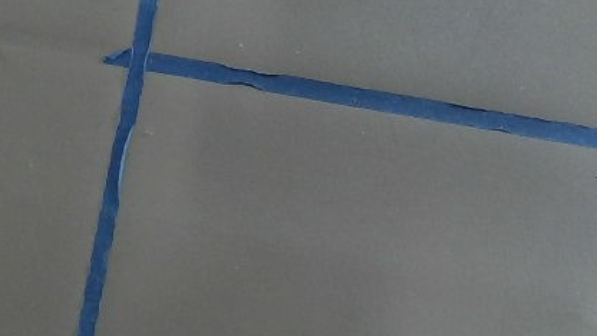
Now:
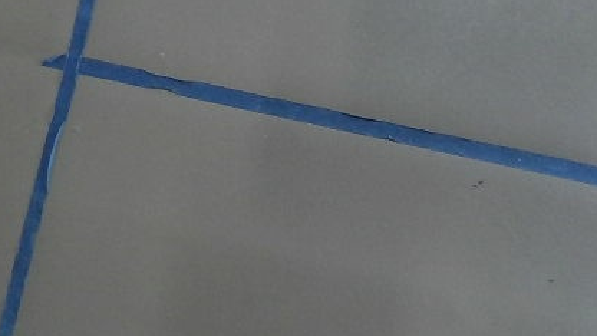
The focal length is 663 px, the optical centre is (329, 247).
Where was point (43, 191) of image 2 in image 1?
[114, 204]
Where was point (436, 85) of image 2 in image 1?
[550, 68]
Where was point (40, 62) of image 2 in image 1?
[101, 59]
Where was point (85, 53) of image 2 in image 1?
[152, 48]
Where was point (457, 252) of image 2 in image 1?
[580, 250]
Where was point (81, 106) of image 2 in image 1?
[151, 108]
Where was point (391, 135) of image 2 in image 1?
[502, 126]
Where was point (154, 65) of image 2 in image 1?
[232, 58]
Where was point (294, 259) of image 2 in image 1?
[402, 266]
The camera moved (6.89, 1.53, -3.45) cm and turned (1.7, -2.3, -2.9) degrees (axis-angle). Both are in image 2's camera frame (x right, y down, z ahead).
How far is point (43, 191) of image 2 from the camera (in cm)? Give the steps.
Match in image 1: (114, 204)
Lens distortion: small
Without the rotation = (114, 204) rotated by (-1.7, 2.3, 2.9) degrees = (145, 214)
Parallax in x = 145 - 43 = 102 px
Pixels from centre = 145 - 329 = -184 px
Depth = (focal length * move right - pixels from centre * move ahead) / parallax = (663 * 6.89 - (-184) * (-3.45)) / 102 = (4568.07 - 634.8) / 102 = 3933.27 / 102 = 38.6 cm
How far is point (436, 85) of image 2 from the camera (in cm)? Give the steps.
Match in image 1: (550, 68)
Lens distortion: small
Without the rotation = (550, 68) rotated by (-1.7, 2.3, 2.9) degrees = (587, 99)
Parallax in x = 587 - 436 = 151 px
Pixels from centre = 587 - 329 = 258 px
Depth = (focal length * move right - pixels from centre * move ahead) / parallax = (663 * 6.89 - 258 * (-3.45)) / 151 = (4568.07 - (-890.1)) / 151 = 5458.17 / 151 = 36.1 cm
